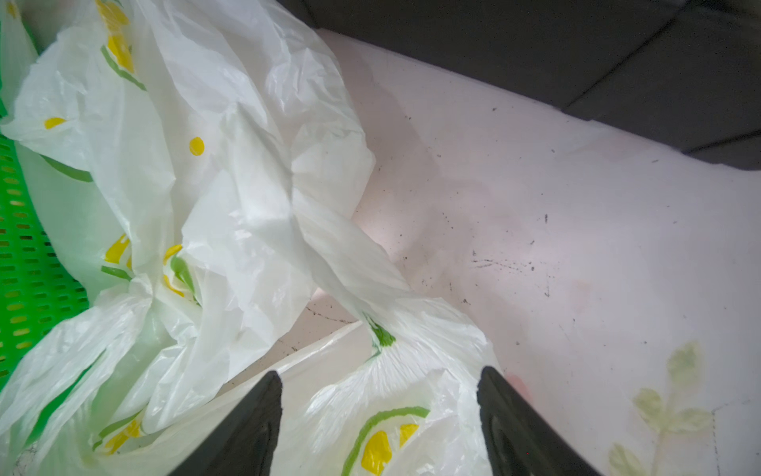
Prompt: Relative to my gripper, is the white lemon-print bag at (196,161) on the left or the right? Answer in a sentence.
Response: For alignment with the white lemon-print bag, the direction of travel is left.

Prompt: How far should I advance the hand so its fingertips are level with the white lemon-print bag? Answer in a sentence.
Response: The forward offset of the white lemon-print bag from the gripper's fingertips along the tool axis is 98 millimeters.

Prompt: in gripper frame, up/down to the white lemon-print bag? Answer in a sentence.
Response: Seen from the wrist camera, the white lemon-print bag sits off the gripper axis vertically, at 52 millimeters up.

